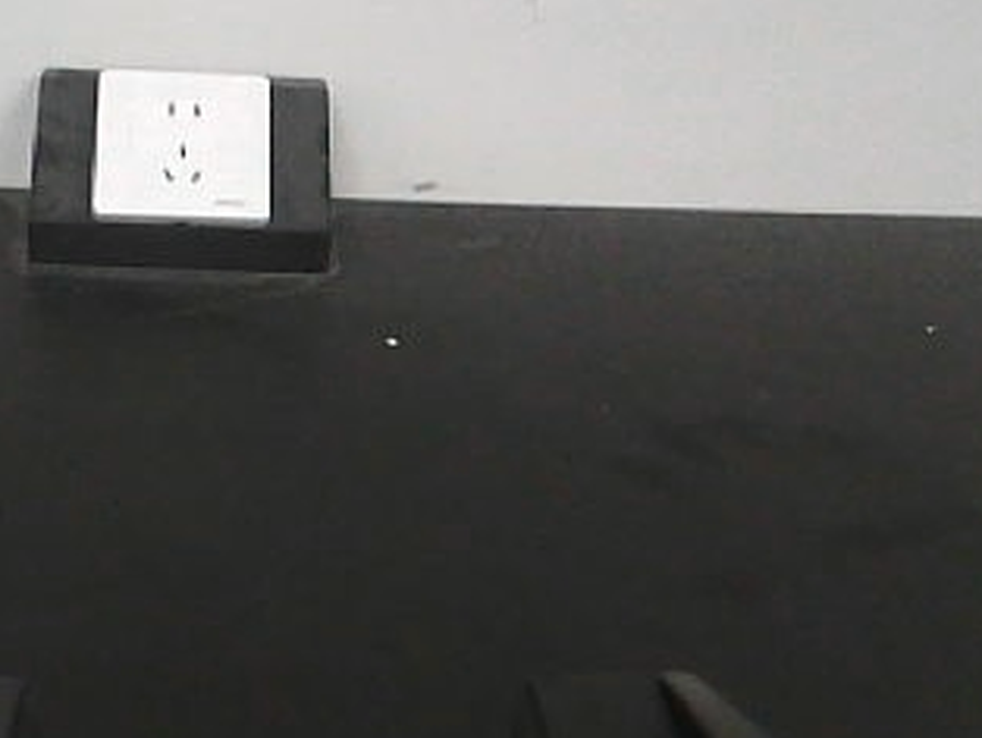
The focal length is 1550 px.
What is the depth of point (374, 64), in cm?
80.1
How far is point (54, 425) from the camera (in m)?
0.635
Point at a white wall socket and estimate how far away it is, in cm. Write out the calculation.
Pixel: (183, 139)
Endpoints: (97, 143), (269, 150)
Size in pixels = √((269 - 97)² + (150 - 143)²) = 172 px
Real size ≈ 8.5 cm
Depth = focal length · real size / size in pixels = 1550 · 8.5 / 172 = 76.6 cm
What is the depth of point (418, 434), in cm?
64.3
